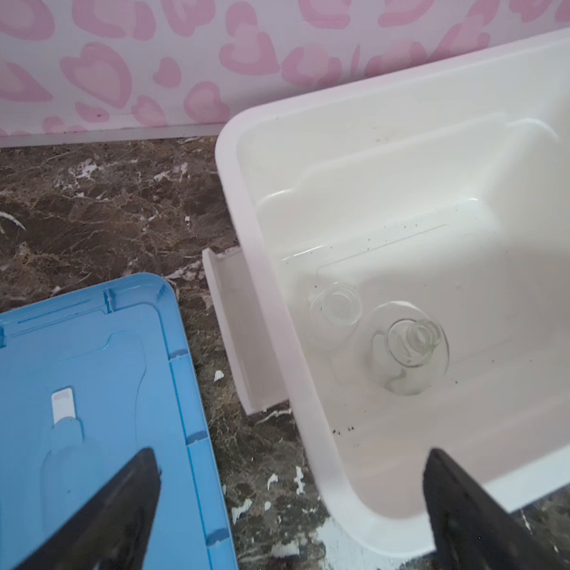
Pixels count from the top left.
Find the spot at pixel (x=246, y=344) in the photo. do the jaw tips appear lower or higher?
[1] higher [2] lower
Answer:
[2]
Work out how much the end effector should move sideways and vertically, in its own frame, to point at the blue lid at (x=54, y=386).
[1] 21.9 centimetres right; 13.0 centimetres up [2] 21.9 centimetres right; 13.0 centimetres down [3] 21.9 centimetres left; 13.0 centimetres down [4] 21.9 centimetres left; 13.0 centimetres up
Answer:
[3]
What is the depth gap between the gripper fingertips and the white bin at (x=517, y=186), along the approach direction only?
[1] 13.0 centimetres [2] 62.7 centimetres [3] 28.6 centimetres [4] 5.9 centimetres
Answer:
[3]
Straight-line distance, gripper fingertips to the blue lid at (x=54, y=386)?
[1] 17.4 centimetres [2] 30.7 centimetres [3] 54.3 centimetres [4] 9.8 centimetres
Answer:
[2]
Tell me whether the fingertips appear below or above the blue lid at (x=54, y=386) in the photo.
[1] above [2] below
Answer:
[2]
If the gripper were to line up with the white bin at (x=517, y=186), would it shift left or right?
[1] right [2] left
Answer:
[1]
